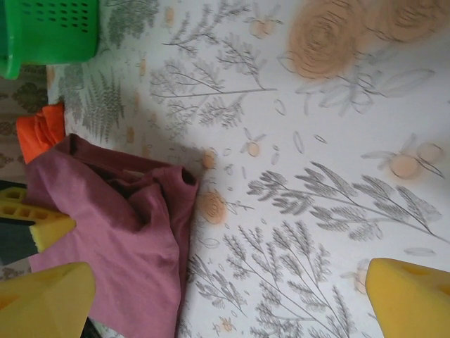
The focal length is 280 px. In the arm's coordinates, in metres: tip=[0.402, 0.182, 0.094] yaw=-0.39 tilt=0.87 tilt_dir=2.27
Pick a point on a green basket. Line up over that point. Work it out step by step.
Green basket: at (43, 32)
Going straight down, the gripper lands at: (335, 225)
Offset right in the picture ≈ -0.298 m
Offset up in the picture ≈ 0.174 m
Picture right, in the arm's axes = (cos(yaw), sin(yaw)) = (cos(-0.39), sin(-0.39)) = (0.925, -0.380)
Picture up, in the arm's axes = (-sin(yaw), cos(yaw)) = (0.380, 0.925)
Move = offset right × picture right + offset up × picture up = -0.298 × (0.925, -0.380) + 0.174 × (0.380, 0.925) = (-0.210, 0.274) m
Target = tip + move = (0.402, 0.182) + (-0.210, 0.274) = (0.192, 0.456) m
Distance to move = √((-0.210)² + 0.274²) = 0.345 m
Lined up before the move (within 0.02 m)? 0.345 ≥ 0.02, so no
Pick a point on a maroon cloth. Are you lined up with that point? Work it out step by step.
Maroon cloth: at (130, 234)
Going straight down, the gripper lands at: (335, 225)
Offset right in the picture ≈ -0.130 m
Offset up in the picture ≈ -0.020 m
Picture right, in the arm's axes = (cos(yaw), sin(yaw)) = (cos(-0.39), sin(-0.39)) = (0.925, -0.380)
Picture up, in the arm's axes = (-sin(yaw), cos(yaw)) = (0.380, 0.925)
Move = offset right × picture right + offset up × picture up = -0.130 × (0.925, -0.380) + (-0.020) × (0.380, 0.925) = (-0.128, 0.031) m
Target = tip + move = (0.402, 0.182) + (-0.128, 0.031) = (0.274, 0.213) m
Distance to move = √((-0.128)² + 0.031²) = 0.132 m
Lined up (within 0.02 m)? 0.132 ≥ 0.02, so no
